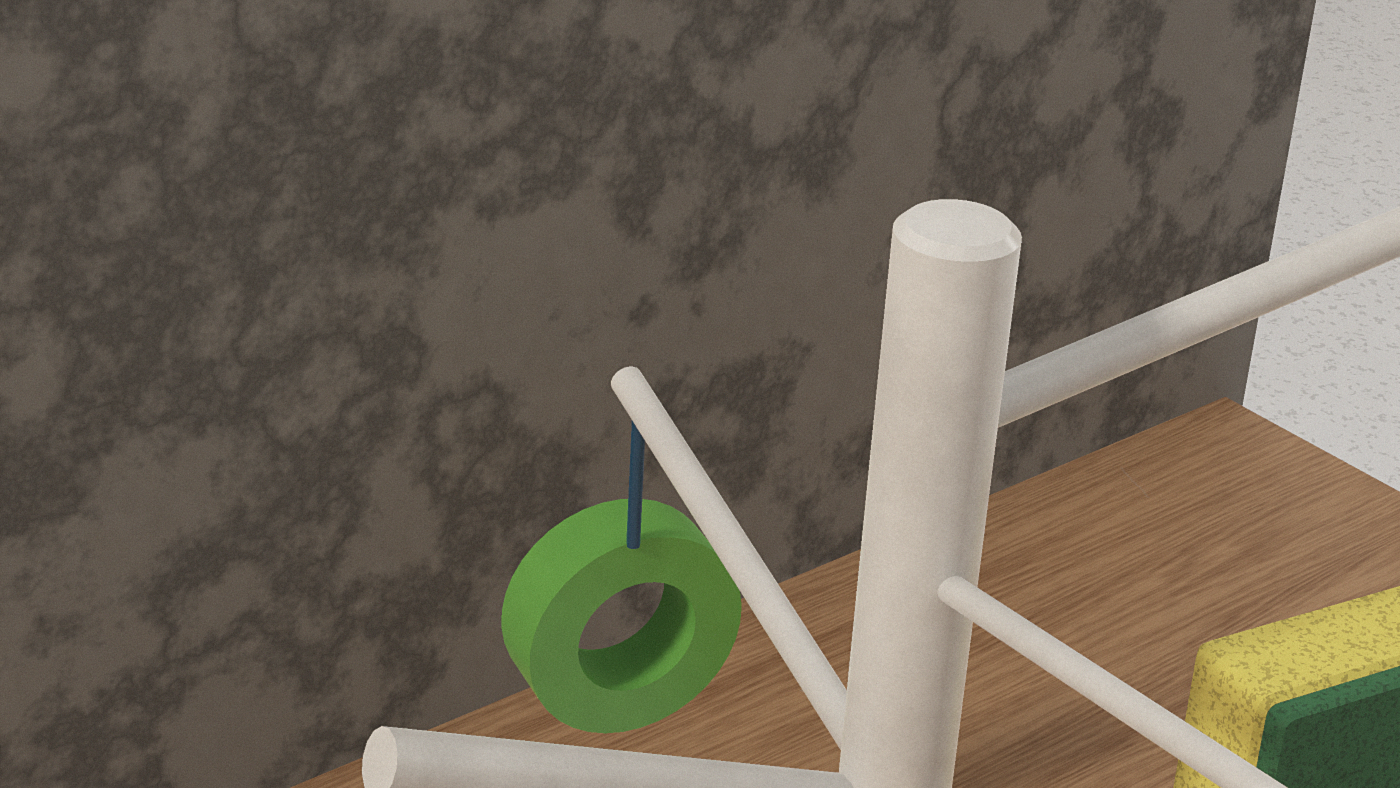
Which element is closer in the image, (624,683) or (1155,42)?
(624,683)

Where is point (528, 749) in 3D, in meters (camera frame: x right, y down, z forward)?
(-0.031, 0.065, 0.466)

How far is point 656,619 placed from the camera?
65.8 centimetres

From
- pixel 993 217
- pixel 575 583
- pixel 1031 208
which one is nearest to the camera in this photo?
pixel 993 217

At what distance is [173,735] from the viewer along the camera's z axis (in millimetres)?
711

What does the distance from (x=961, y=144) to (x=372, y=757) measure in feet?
1.370

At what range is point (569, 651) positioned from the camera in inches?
24.71

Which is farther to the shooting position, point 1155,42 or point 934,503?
point 1155,42

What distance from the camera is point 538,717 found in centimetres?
78.4

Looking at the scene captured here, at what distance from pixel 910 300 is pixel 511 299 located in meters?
0.285

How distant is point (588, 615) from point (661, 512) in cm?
3.2

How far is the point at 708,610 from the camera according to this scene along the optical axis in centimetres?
64.1

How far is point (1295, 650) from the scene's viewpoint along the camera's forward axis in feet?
1.764

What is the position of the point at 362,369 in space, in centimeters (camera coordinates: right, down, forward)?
(-9.2, -0.7, 69.8)

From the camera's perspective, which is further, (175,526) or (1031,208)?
(1031,208)

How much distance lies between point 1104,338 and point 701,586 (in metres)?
0.180

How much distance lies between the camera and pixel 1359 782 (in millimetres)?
539

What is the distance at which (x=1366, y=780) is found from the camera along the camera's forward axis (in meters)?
0.540

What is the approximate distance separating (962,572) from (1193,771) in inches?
3.97

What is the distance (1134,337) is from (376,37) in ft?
0.823

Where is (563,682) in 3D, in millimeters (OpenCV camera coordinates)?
(-34, 71, 632)

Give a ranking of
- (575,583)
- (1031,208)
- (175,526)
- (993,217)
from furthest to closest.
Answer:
(1031,208)
(175,526)
(575,583)
(993,217)

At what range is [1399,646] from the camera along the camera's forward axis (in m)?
0.541
